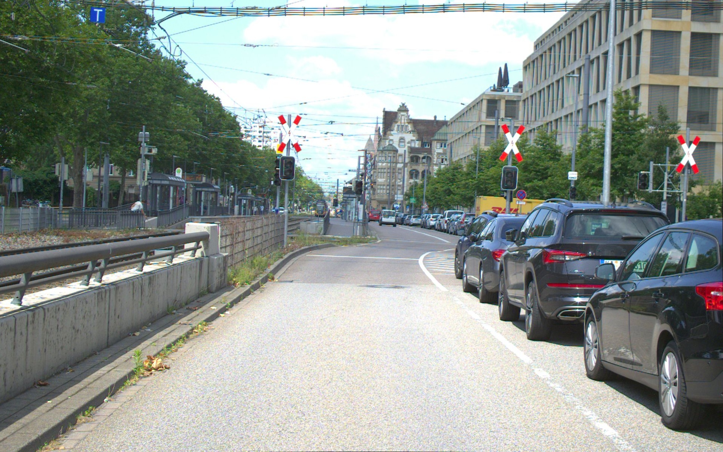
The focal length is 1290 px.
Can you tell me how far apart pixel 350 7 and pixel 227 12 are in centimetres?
313

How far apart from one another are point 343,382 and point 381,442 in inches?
108

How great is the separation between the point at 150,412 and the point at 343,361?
3444mm

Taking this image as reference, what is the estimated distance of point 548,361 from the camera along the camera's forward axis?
12978 millimetres

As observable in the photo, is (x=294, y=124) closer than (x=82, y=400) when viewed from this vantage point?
No

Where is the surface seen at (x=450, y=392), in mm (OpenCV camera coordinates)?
(759, 1407, 10669)

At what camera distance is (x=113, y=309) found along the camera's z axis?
11982mm

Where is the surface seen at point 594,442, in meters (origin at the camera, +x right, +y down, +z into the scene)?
(1.52, 1.42, 8.36)

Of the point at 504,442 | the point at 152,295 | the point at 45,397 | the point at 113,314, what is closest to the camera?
the point at 504,442

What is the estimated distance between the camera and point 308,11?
32640mm

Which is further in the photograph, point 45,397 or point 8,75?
point 8,75

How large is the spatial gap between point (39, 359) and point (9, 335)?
88 cm

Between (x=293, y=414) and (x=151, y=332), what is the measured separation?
4.77 meters

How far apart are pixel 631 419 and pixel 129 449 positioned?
3705mm

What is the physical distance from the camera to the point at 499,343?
47.8ft

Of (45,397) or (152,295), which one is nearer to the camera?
(45,397)

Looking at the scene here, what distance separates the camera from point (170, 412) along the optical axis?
916 centimetres

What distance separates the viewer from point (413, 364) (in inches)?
489

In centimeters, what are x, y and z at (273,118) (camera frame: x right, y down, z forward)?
(-289, -344, 4337)

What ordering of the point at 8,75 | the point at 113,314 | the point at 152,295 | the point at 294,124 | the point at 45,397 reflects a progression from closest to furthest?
the point at 45,397, the point at 113,314, the point at 152,295, the point at 294,124, the point at 8,75

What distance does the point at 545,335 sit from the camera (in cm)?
1449

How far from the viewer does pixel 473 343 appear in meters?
14.5

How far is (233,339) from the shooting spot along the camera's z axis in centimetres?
1408
